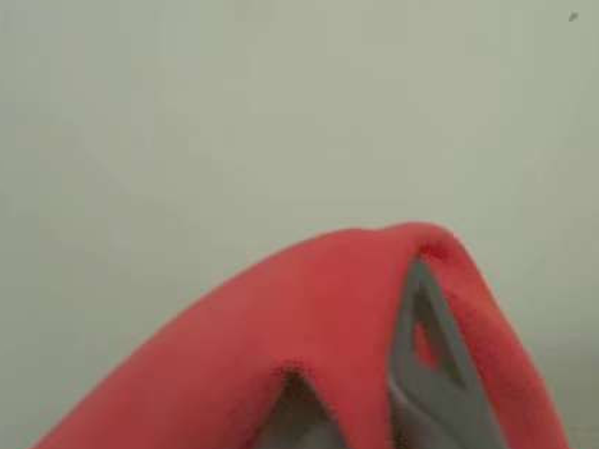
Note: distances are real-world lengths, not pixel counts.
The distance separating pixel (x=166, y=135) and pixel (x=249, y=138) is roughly 44 millimetres.
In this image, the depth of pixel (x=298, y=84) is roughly 392 millimetres.
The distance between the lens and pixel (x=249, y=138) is 402 millimetres.
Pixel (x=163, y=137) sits 394 millimetres from the camera.
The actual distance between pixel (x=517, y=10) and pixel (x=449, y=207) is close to 129 millimetres.
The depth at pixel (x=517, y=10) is 391 millimetres.
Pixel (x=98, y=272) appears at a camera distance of 427 millimetres.
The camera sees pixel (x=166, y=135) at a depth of 393 millimetres.
